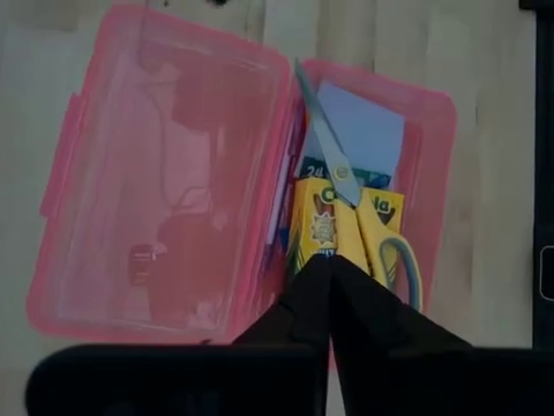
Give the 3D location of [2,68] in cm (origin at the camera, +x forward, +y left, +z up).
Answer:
(27.8, 19.6, 9.9)

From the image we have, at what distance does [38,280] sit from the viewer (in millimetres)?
268

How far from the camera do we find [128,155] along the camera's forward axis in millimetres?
280

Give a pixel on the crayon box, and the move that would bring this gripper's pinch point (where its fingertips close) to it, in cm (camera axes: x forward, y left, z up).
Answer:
(329, 222), offset (13.9, -1.8, 1.1)

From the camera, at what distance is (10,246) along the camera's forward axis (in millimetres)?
269

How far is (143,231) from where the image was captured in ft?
0.906

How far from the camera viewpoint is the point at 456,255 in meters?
0.297

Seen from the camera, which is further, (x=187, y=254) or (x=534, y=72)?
(x=534, y=72)

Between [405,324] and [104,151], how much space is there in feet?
0.876

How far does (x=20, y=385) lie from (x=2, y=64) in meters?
0.225

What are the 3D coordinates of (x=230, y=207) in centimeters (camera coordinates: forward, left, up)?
(28.3, 3.5, 0.0)

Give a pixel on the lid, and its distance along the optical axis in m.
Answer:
(158,184), 0.280 m

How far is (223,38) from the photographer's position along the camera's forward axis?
0.965 feet

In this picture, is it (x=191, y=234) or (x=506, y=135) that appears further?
(x=506, y=135)

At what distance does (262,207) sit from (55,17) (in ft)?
0.676

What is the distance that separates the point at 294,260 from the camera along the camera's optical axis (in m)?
0.253

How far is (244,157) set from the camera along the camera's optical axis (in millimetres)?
287

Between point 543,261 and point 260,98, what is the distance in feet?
0.863

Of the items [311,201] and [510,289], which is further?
[510,289]
